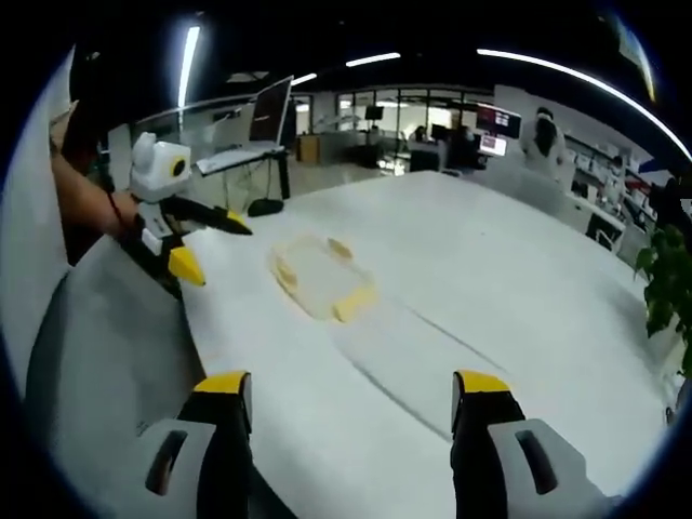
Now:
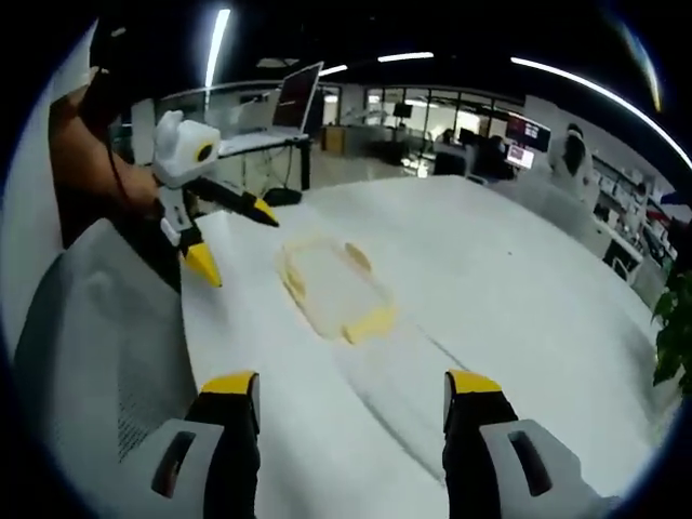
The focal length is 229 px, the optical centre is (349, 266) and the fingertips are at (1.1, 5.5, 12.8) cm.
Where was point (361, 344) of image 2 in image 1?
[351, 321]
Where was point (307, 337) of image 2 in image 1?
[301, 322]
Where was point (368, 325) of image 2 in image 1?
[356, 305]
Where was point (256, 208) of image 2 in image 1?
[230, 219]
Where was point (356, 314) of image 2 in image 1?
[344, 297]
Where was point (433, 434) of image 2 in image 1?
[428, 393]
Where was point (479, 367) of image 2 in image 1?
[465, 334]
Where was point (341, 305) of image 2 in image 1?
[329, 291]
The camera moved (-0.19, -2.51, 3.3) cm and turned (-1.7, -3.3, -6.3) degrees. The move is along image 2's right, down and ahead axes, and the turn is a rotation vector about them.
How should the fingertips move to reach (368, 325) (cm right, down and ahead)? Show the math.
Same point in image 1: (356, 305)
Lens distortion: small
Corrected for the turn = (356, 305) rotated by (1.7, 3.3, 6.3) degrees = (365, 299)
Shift in y = 299 − 325 = -26 px
Pixels from centre = 299 − 266 = 33 px
Depth = (focal length × move down − pixels from centre × move ahead) / shift = (229 × (-2.51) − 33 × 3.3) / (-26) = (-574.79 − 108.9) / (-26) = -683.69 / (-26) = 26.3 cm
Right of the camera = (x − centre x) × depth / focal length = (368 − 349) × 26.3 / 229 = 2.2 cm
Down from the camera = (y − centre y) × depth / focal length = (325 − 266) × 26.3 / 229 = 6.8 cm
From the fingertips = (right, down, depth) − fingertips = (2.2, 6.8, 26.3) − (1.1, 5.5, 12.8) = (1.1, 1.3, 13.5) cm
Would the fingertips close on that exact spot? no
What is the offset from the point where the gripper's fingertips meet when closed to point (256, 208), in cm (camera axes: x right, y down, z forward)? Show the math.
Same point in image 1: (230, 219)
Lens distortion: too large to triangulate
Depth ≈ 27.0 cm
Right of the camera ≈ -11.9 cm
Down from the camera ≈ -7.5 cm
From the fingertips = (right, down, depth) − fingertips = (-11.9, -7.5, 27.0) − (1.1, 5.5, 12.8) = (-13.0, -13.0, 14.2) cm
Would the fingertips close on that exact spot? no
